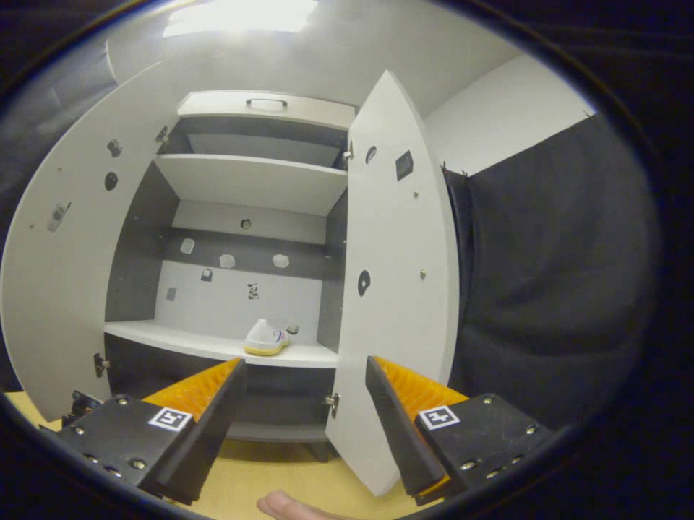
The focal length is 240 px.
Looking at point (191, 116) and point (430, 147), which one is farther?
point (191, 116)

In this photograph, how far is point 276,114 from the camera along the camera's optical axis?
1.530 ft

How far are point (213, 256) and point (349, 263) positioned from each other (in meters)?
0.442

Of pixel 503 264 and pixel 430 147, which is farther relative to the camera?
pixel 503 264

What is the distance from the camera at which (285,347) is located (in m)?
0.487

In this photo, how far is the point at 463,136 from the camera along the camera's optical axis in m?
1.353

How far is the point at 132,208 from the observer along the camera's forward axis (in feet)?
1.073

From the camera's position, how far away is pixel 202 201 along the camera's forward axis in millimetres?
621

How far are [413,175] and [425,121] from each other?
2.214m

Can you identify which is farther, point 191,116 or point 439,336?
point 191,116

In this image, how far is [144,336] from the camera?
28.2 cm

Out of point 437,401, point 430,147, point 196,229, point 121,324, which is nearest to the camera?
point 437,401

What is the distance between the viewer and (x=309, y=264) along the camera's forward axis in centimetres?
70.2

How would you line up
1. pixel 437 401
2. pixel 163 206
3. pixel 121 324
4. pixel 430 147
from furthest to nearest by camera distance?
1. pixel 163 206
2. pixel 121 324
3. pixel 430 147
4. pixel 437 401

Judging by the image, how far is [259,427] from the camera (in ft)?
1.171

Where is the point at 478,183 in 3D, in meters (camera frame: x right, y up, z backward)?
(0.819, 0.518, -1.173)

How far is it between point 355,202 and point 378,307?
237mm

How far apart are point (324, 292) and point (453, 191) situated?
3.394 ft

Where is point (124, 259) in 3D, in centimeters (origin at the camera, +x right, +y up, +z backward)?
(-47.2, 0.5, -32.7)

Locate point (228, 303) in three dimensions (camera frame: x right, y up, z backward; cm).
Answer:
(-33.7, -14.4, -59.4)

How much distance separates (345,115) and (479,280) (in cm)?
103.6

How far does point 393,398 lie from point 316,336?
1.960 ft

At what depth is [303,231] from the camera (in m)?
0.723
